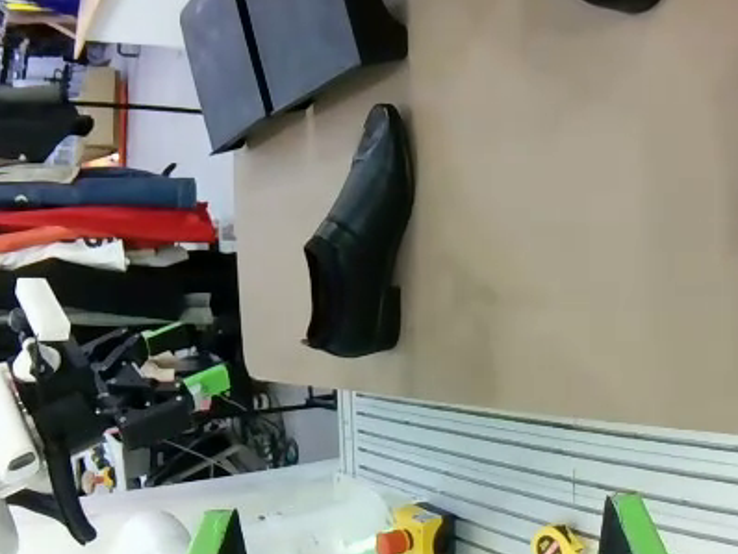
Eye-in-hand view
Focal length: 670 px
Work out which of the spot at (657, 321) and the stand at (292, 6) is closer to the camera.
the spot at (657, 321)

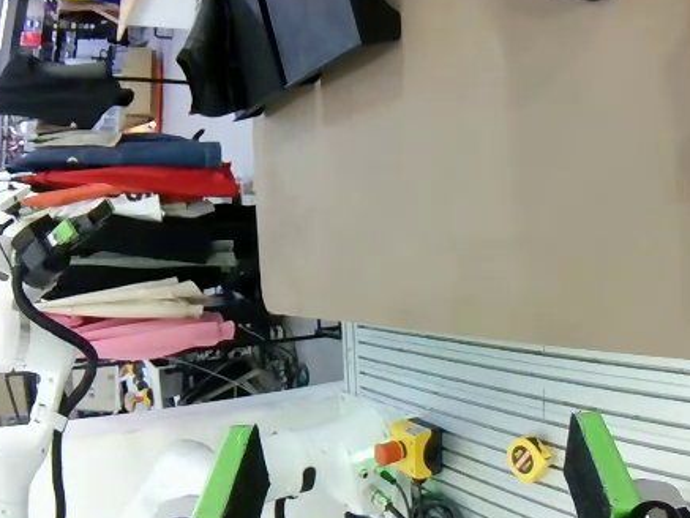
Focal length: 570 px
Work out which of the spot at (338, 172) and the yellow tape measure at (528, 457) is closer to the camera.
the yellow tape measure at (528, 457)

